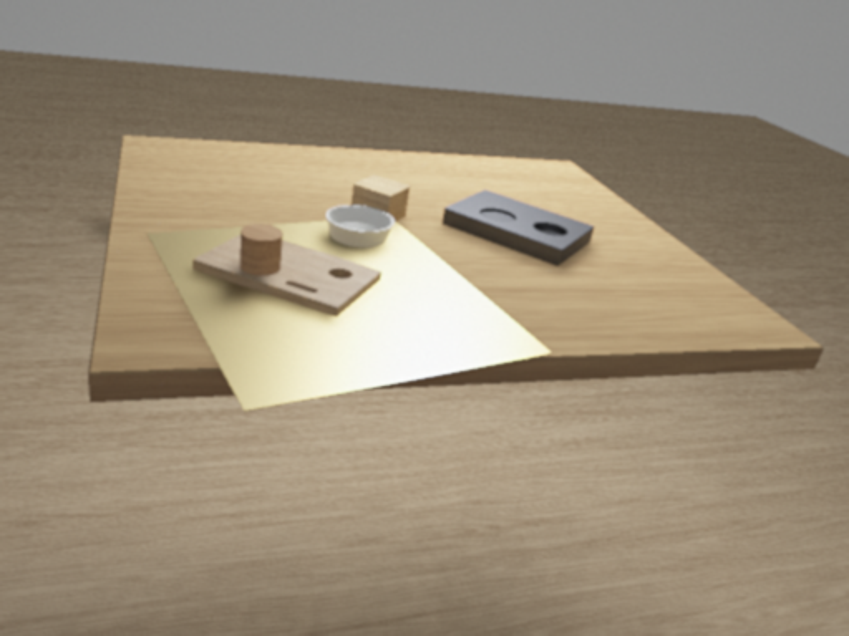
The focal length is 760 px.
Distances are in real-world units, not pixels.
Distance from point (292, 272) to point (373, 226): 182 millimeters
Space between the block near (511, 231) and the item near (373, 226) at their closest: 86 millimeters
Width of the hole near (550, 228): 45 millimeters
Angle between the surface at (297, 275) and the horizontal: 2 degrees
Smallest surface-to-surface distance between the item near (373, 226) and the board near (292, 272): 51 millimeters
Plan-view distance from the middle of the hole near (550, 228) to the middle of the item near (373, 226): 237 millimeters
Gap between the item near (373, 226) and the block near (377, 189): 9 millimeters
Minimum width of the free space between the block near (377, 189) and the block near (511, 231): 46 millimeters
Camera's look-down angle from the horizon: 28 degrees
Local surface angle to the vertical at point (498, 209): 84 degrees
